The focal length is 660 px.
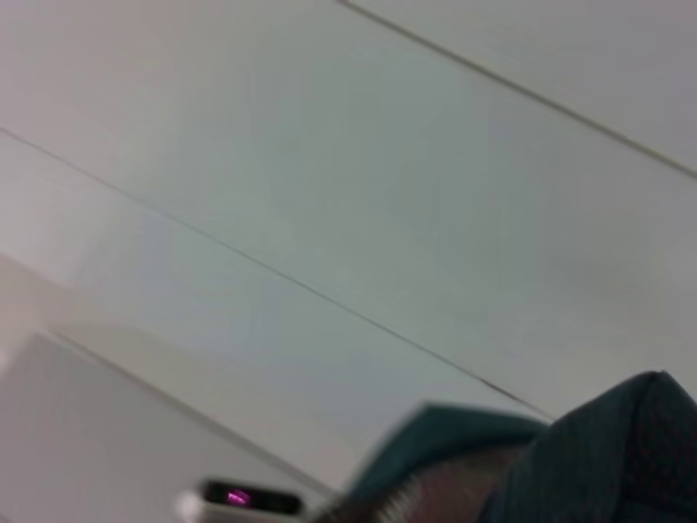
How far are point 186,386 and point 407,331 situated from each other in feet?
2.25

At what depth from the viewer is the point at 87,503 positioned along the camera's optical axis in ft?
4.53

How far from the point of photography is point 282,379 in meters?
0.98

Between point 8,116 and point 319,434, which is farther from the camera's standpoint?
point 319,434

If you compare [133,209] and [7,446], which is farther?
[7,446]

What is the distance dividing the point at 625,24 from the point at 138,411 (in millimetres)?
1318

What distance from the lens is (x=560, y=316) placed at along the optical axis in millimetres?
570

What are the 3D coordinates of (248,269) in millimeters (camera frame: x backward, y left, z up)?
(-769, 125, -7)

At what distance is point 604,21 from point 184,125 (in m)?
0.38

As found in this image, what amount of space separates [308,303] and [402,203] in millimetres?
246

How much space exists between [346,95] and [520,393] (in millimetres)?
372

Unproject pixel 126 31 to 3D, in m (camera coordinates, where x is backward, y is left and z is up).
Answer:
(-0.552, 0.190, 0.193)

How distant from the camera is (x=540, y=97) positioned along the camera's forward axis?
1.405ft

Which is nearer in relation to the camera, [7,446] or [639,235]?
[639,235]

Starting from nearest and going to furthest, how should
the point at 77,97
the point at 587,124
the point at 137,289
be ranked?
the point at 587,124 < the point at 77,97 < the point at 137,289

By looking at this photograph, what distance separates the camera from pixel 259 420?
1.19 metres

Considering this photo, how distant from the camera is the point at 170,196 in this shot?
726 mm

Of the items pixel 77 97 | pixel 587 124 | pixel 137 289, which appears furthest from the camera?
pixel 137 289

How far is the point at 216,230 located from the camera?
0.74m

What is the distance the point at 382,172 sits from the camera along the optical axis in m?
0.54

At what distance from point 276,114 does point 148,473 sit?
109.0cm

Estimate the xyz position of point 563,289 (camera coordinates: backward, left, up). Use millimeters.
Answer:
(-544, -171, -21)

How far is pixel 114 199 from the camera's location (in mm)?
793
